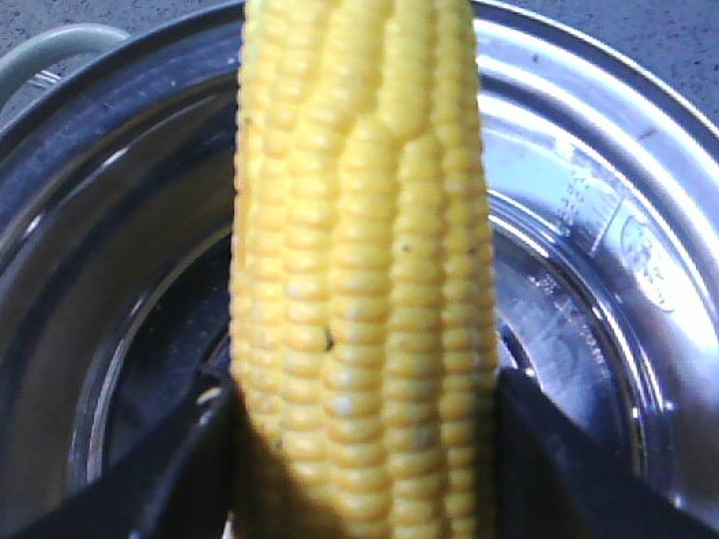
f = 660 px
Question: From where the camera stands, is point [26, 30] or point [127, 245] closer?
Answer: point [127, 245]

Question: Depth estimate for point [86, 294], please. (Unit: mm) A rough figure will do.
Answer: approximately 206 mm

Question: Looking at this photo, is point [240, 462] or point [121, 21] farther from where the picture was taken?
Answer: point [121, 21]

